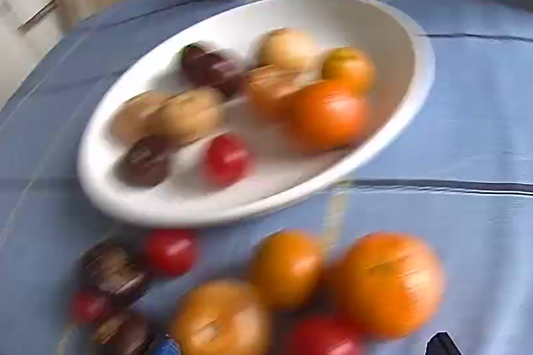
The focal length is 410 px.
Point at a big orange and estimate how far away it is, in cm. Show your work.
Position in the image: (388, 283)
Endpoints: (348, 249), (430, 317)
Span in pixels = √((430 − 348)² + (317 − 249)²) = 107 px
Real span ≈ 4.5 cm
Distance from the camera = focal length × real span / span in pixels = 410 × 4.5 / 107 = 17.2 cm
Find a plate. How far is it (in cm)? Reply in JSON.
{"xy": [285, 173], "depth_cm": 24.1}
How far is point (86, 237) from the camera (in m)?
0.271
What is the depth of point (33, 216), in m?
0.308
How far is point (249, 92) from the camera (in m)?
0.253
